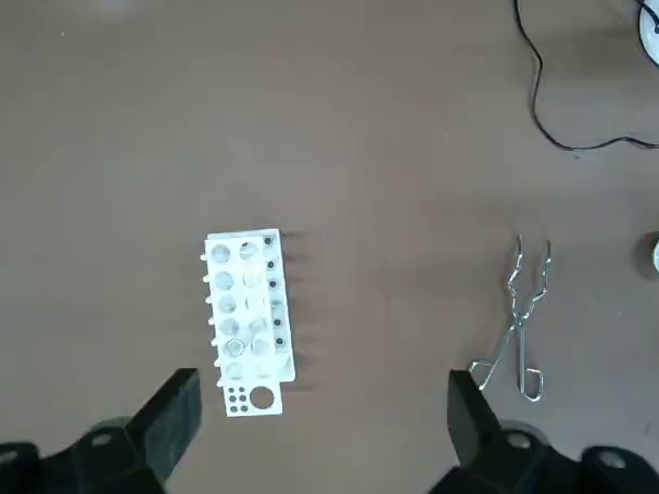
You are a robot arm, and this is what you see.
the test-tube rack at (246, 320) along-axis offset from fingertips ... 0.338 m
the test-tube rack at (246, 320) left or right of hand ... Left
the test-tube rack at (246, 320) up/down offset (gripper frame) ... Down 0.091 m
